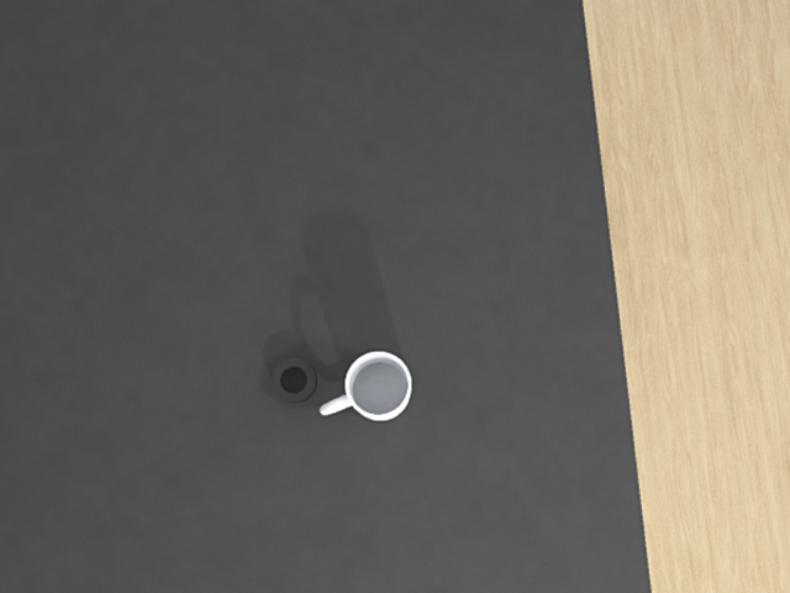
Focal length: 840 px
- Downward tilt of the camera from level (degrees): 80 deg
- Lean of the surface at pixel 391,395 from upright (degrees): 90 deg
